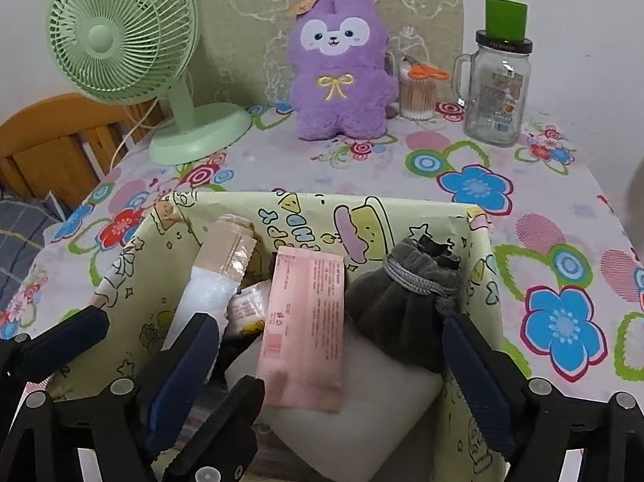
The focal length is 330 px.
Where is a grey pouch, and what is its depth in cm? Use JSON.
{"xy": [402, 297], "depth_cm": 15.3}
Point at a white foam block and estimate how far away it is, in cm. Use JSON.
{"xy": [360, 415], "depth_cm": 13.2}
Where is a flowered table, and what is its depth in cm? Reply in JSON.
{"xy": [564, 323], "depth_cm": 20.0}
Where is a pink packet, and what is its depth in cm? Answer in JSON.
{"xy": [306, 329], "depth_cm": 15.4}
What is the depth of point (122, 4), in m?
0.24
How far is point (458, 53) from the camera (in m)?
0.43
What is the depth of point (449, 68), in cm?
45.2
